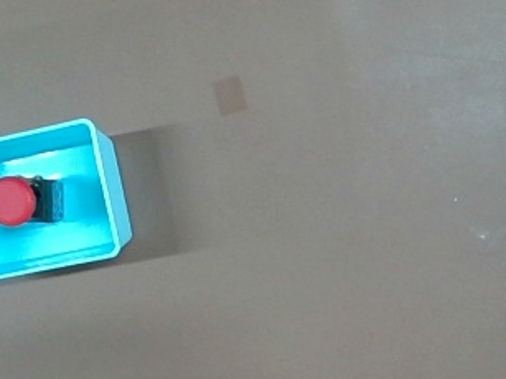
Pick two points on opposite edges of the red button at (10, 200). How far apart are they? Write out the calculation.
Physical size ≈ 3.7 cm
Opposite edges: (10, 177), (10, 224)
Apparent size = 224 - 177 = 47 px
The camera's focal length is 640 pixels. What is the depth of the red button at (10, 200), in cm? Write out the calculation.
Depth = focal length × physical size / apparent size = 640 × 3.7 / 47 = 50.4 cm
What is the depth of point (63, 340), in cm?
58.0
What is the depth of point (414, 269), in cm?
55.1
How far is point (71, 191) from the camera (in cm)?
56.3
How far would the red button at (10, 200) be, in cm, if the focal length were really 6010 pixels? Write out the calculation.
Depth = focal length × physical size / apparent size = 6010 × 3.7 / 47 = 473.1 cm
